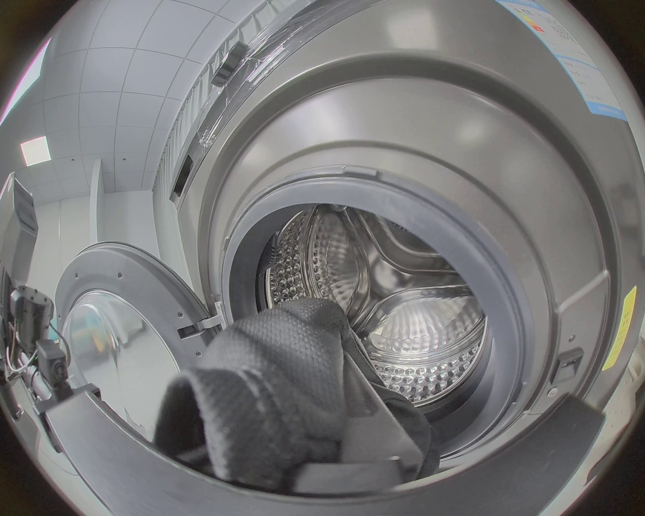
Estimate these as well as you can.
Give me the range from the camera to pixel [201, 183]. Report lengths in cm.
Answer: I'd estimate 19.7 cm.
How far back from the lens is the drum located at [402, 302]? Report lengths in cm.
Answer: Roughly 38.4 cm.
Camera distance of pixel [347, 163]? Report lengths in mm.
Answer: Somewhere near 99 mm.
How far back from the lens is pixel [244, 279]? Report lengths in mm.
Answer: I'd estimate 230 mm.
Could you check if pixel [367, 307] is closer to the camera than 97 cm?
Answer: Yep
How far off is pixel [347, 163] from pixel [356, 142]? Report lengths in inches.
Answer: They're about 0.5 in apart.
